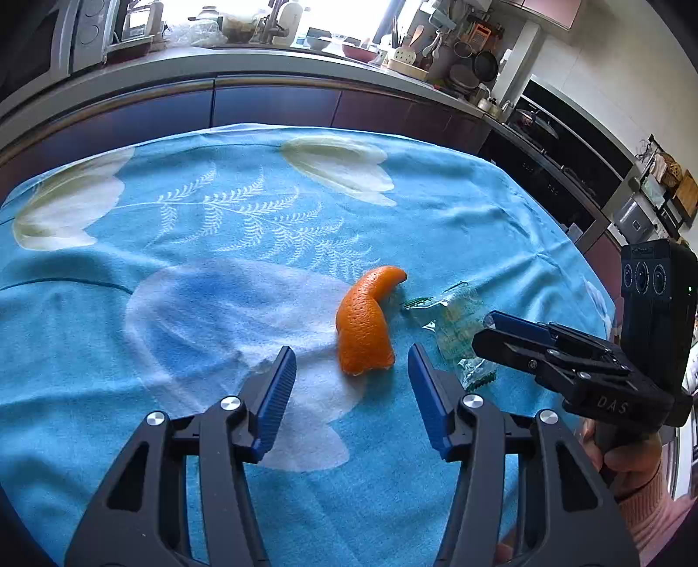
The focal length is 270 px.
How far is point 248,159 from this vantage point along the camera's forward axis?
23.1cm

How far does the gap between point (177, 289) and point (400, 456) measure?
155mm

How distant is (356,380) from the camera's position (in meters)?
0.139

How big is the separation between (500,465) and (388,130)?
0.967 metres

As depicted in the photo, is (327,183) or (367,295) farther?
(327,183)

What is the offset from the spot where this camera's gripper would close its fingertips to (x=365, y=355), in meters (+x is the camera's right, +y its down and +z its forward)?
(0.007, 0.003, 0.005)

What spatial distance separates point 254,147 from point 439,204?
217 millimetres

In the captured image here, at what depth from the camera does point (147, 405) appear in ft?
0.299

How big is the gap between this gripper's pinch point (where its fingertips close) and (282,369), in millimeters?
40

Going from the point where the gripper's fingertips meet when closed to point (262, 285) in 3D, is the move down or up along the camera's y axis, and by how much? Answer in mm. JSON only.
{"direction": "up", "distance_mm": 33}

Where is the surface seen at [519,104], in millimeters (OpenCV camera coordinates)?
(1147, -1213, 1265)

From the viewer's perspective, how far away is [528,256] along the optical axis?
30.3cm

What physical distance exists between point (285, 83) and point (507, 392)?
2.157 ft

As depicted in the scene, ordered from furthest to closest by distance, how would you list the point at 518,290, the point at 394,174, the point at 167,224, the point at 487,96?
the point at 487,96 → the point at 394,174 → the point at 518,290 → the point at 167,224

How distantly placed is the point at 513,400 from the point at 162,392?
0.222 meters

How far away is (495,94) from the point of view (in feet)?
4.436

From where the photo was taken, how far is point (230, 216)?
0.601ft

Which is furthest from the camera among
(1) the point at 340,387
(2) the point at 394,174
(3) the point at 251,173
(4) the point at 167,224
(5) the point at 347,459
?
(2) the point at 394,174

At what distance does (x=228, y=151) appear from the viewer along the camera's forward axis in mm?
227

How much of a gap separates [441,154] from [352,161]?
198 mm

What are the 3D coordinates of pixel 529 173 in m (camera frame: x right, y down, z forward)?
(0.955, -0.584, 1.127)

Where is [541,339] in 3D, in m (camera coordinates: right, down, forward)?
(0.135, 0.041, 0.155)

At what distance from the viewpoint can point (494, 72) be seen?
128.4 cm

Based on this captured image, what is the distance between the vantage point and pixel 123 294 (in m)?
0.117

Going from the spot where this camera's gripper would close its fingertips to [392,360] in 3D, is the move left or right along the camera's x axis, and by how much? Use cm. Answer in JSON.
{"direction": "right", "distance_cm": 2.3}

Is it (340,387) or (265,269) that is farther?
(265,269)

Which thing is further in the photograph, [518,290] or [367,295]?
[518,290]
